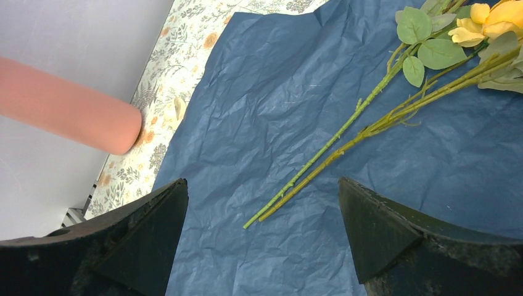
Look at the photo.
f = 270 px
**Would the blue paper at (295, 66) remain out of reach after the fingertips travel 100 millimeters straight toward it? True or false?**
True.

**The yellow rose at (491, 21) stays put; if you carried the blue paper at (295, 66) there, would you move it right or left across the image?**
Right.

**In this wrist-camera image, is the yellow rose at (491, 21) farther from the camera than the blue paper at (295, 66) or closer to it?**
Closer.

